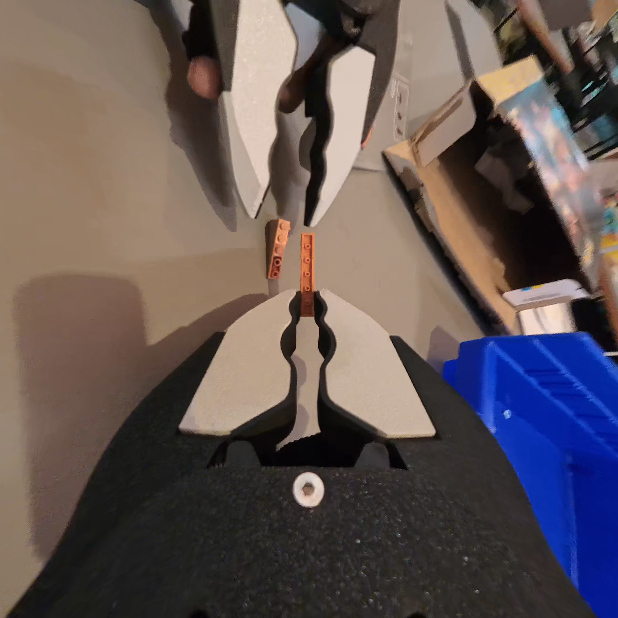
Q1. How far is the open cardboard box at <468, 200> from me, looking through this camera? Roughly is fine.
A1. Around 0.35 m

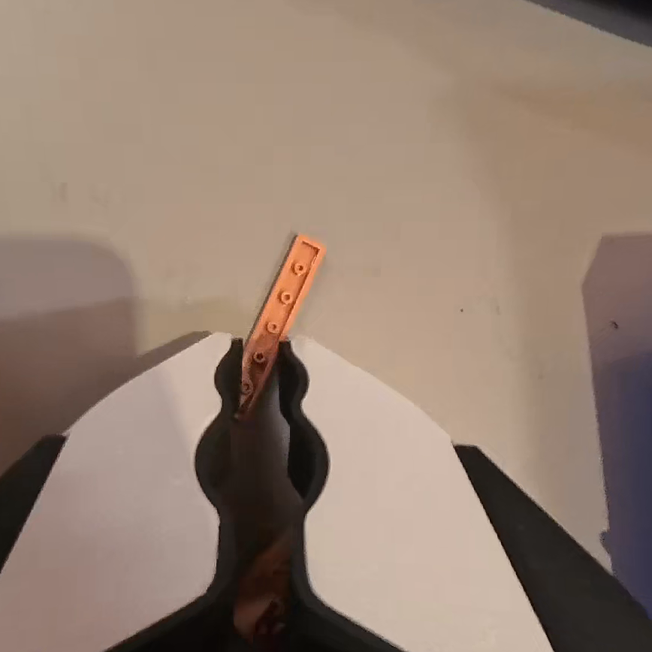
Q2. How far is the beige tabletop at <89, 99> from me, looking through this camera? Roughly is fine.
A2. Around 0.15 m

